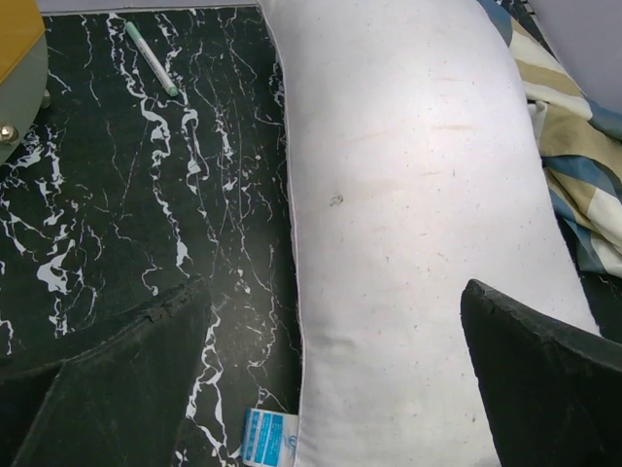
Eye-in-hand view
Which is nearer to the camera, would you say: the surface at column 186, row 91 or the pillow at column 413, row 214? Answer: the pillow at column 413, row 214
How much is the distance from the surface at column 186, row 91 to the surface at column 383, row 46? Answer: 278 mm
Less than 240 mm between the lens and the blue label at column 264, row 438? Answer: no
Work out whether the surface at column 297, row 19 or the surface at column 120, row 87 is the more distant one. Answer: the surface at column 120, row 87
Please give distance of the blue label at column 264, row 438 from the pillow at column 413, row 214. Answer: 246 mm
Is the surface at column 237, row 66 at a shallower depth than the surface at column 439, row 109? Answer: no
